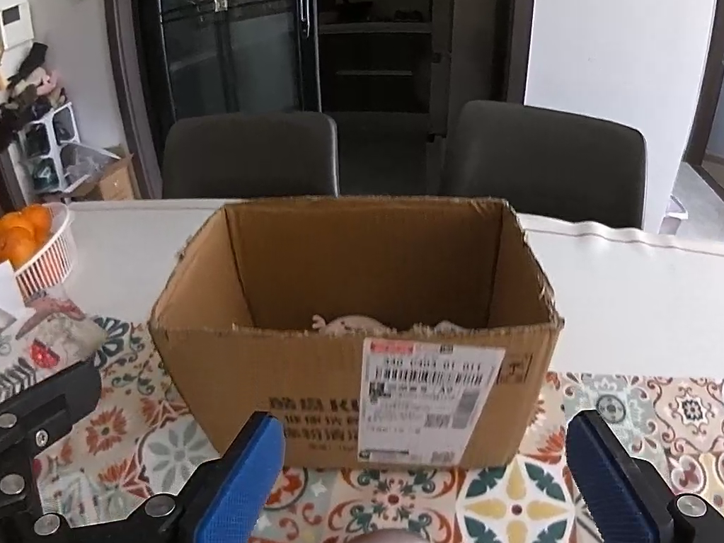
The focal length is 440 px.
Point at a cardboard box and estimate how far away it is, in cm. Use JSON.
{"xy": [239, 345], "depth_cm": 22.1}
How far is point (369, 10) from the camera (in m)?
2.835
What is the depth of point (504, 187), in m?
0.777
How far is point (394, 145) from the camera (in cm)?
277.4
